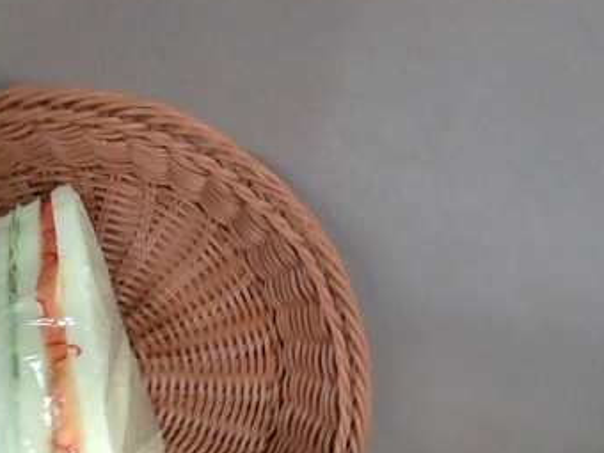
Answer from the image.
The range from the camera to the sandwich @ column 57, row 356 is 0.269 m.
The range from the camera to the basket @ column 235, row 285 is 0.359 m.
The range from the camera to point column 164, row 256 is 0.348 m.
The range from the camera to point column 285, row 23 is 0.357 m.
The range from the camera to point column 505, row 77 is 0.378 m.
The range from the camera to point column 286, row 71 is 0.361 m.
